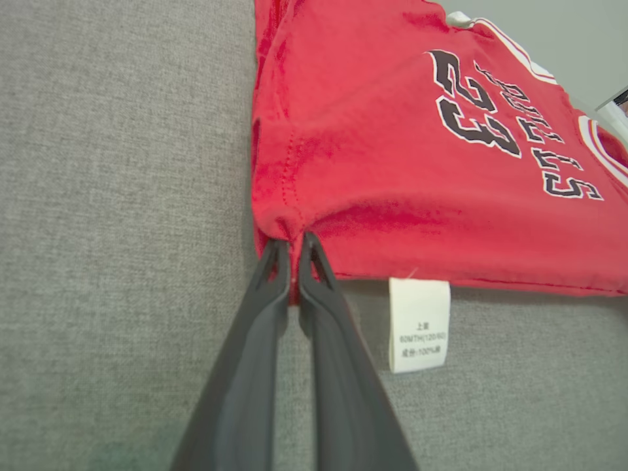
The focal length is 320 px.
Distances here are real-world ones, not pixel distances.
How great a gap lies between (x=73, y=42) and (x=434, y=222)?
183 mm

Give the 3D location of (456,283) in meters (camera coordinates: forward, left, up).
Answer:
(0.158, -0.067, -0.023)

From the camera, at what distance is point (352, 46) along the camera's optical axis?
8.55 inches

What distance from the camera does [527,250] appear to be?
0.191m

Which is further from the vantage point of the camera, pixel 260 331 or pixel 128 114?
pixel 128 114

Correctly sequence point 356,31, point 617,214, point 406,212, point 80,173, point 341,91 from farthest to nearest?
point 617,214, point 356,31, point 341,91, point 406,212, point 80,173

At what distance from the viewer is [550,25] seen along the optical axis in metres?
0.734

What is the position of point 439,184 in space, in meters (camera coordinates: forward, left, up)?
(0.186, -0.070, 0.029)

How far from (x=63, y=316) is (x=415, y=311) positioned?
11.7cm

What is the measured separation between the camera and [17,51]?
109 millimetres

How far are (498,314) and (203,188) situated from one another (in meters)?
0.158

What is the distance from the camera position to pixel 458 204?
0.171m

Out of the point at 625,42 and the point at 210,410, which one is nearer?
the point at 210,410

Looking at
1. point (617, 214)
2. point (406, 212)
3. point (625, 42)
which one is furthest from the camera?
point (625, 42)

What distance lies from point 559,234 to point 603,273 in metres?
0.036

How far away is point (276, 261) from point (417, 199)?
0.093 metres

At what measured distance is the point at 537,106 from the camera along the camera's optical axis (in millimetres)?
332

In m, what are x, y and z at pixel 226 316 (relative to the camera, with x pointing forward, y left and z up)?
(0.109, 0.030, -0.028)

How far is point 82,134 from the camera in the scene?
108mm

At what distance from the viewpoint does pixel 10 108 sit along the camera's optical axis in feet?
0.325

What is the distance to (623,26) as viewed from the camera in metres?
0.763

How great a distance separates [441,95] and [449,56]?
0.056m

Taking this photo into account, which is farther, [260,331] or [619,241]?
[619,241]
